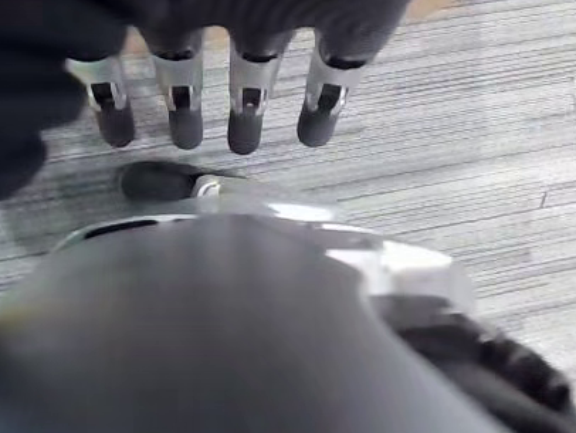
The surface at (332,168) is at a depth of 0.65 m.
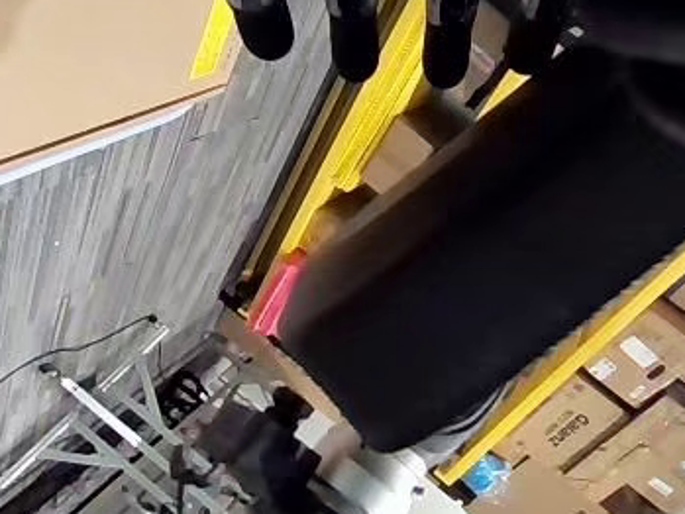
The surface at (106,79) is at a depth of 0.43 m.
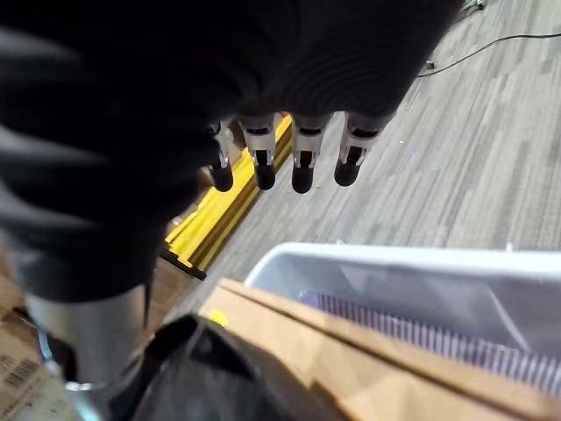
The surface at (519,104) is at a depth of 0.77 m.
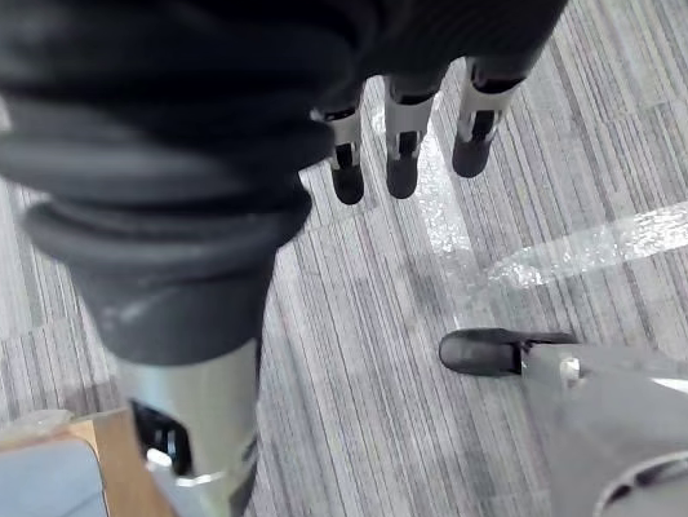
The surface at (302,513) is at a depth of 0.62 m.
